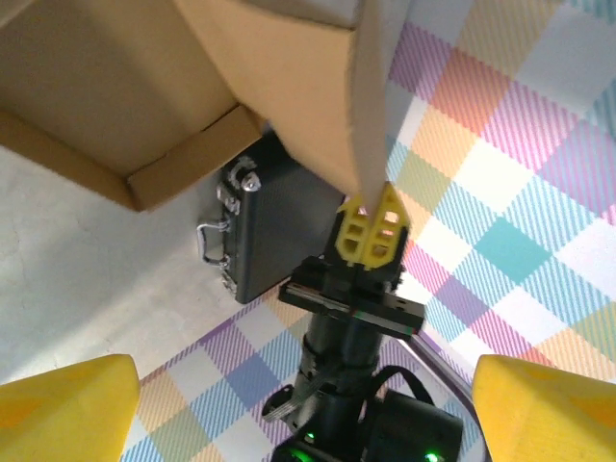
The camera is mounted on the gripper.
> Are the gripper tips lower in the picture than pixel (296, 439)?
no
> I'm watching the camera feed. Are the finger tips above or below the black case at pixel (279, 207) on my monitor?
below
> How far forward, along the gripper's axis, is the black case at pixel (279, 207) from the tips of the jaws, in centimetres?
about 38.5cm
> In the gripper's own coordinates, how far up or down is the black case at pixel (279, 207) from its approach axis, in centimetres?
down: 11.3cm
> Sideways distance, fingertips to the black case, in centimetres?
left: 2.9cm
